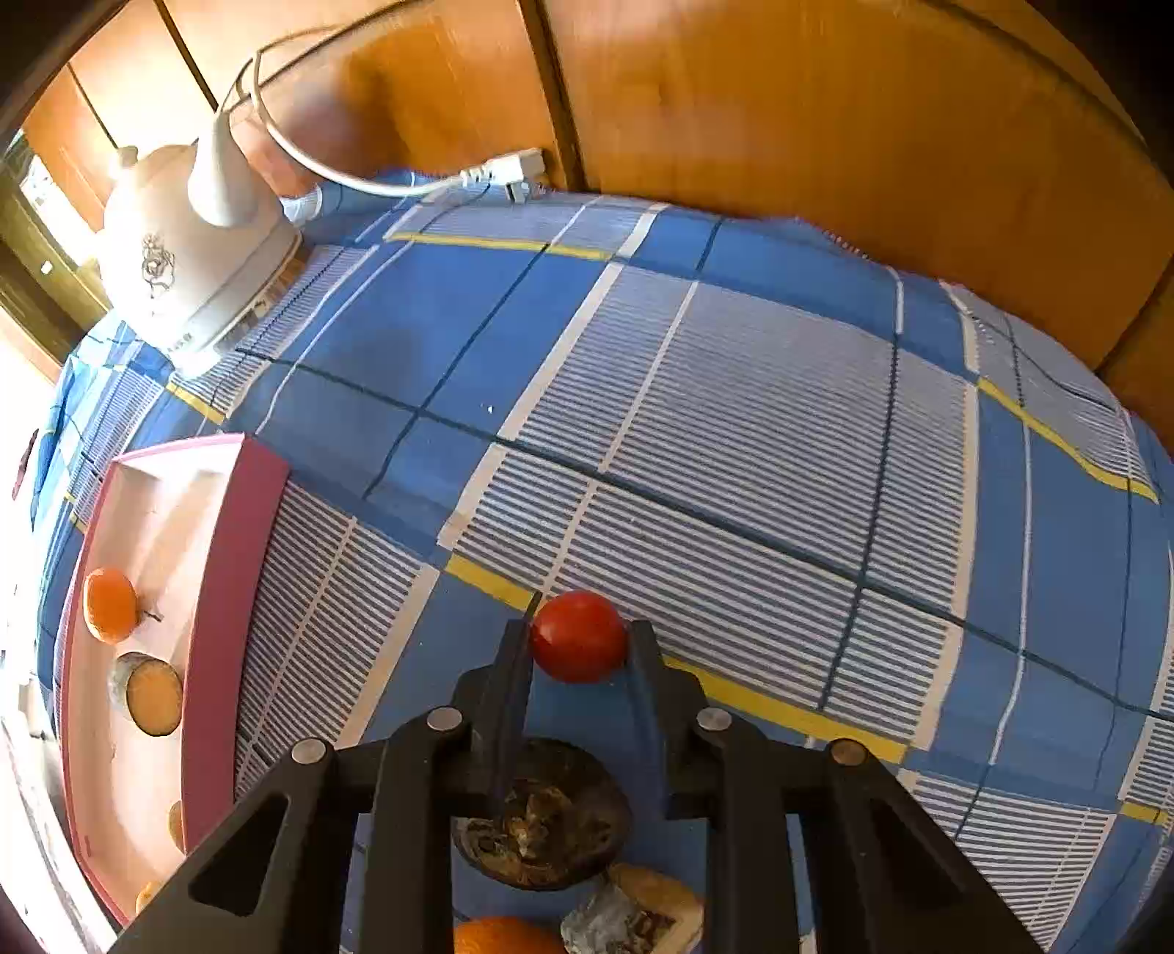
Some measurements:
Give your best guess for how wide the small red tomato near 577,634 is.
26mm.
Camera-to-small red tomato near 577,634 range?
112mm.
